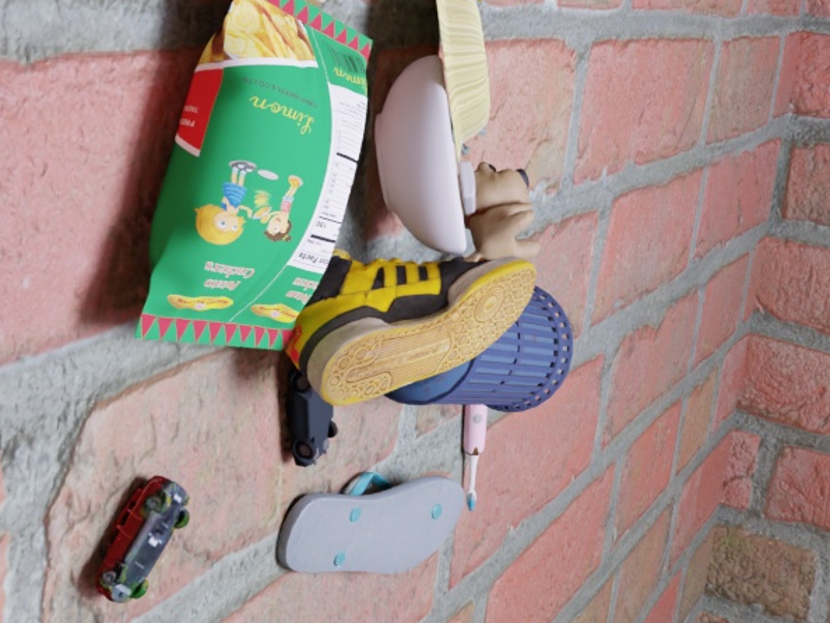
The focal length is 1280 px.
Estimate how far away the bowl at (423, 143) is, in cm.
113.1
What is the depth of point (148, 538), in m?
0.895
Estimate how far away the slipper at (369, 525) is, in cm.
124.9
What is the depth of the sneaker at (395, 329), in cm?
108.4
